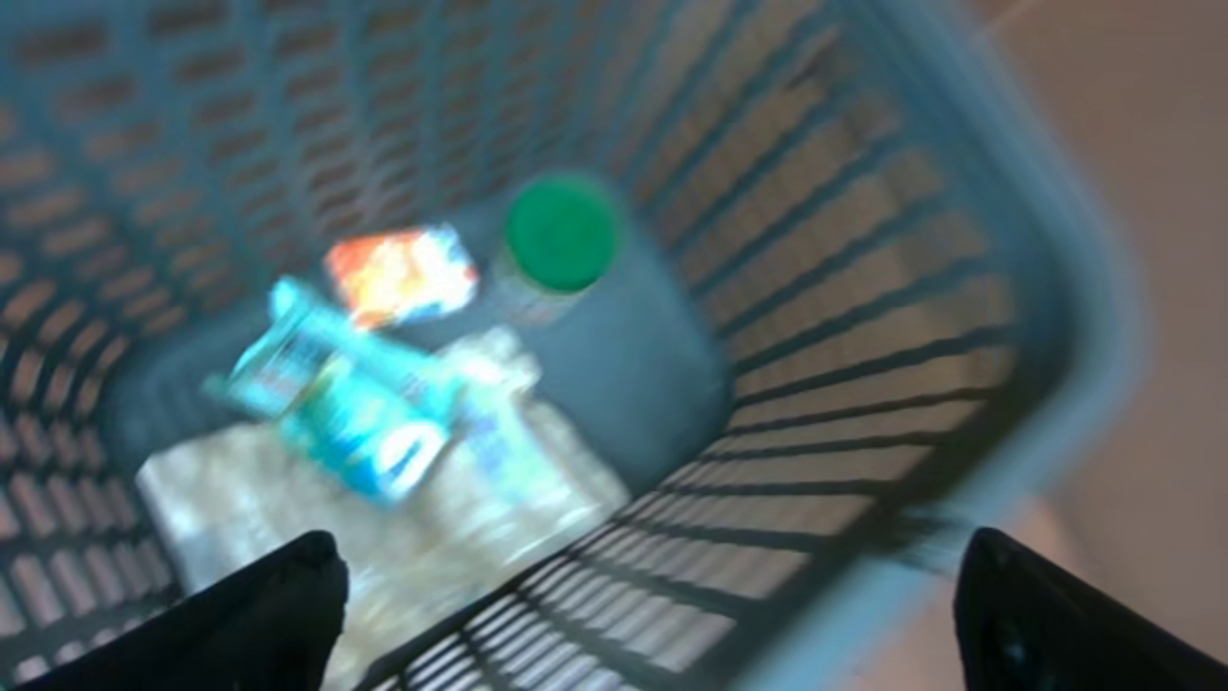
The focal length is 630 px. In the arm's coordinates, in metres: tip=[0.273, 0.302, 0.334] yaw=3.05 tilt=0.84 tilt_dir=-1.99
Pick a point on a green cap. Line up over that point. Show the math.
Green cap: pixel (565, 219)
Spot straight below the gripper: (439, 559)
Error right in the image ~ 0.050 m
Error up in the image ~ 0.197 m
Image right, in the arm's axes = (cos(yaw), sin(yaw)) = (cos(3.05), sin(3.05)) = (-0.996, 0.091)
Image up, in the arm's axes = (-sin(yaw), cos(yaw)) = (-0.091, -0.996)
Move = error right * image right + error up * image up = 0.050 * (-0.996, 0.091) + 0.197 * (-0.091, -0.996) = (-0.068, -0.192) m
New position = tip + move = (0.273, 0.302) + (-0.068, -0.192) = (0.205, 0.110) m
Distance to move = sqrt((-0.068)**2 + (-0.192)**2) = 0.204 m
Lined up before moving (within 0.02 m)? 0.204 >= 0.02, so no
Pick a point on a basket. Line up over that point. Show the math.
Basket: pixel (864, 319)
Spot straight below the gripper: (439, 559)
Error right in the image ~ 0.206 m
Error up in the image ~ 0.128 m
Image right, in the arm's axes = (cos(yaw), sin(yaw)) = (cos(3.05), sin(3.05)) = (-0.996, 0.091)
Image up, in the arm's axes = (-sin(yaw), cos(yaw)) = (-0.091, -0.996)
Move = error right * image right + error up * image up = 0.206 * (-0.996, 0.091) + 0.128 * (-0.091, -0.996) = (-0.217, -0.109) m
New position = tip + move = (0.273, 0.302) + (-0.217, -0.109) = (0.056, 0.193) m
Distance to move = sqrt((-0.217)**2 + (-0.109)**2) = 0.243 m
Lined up before moving (within 0.02 m)? 0.243 >= 0.02, so no
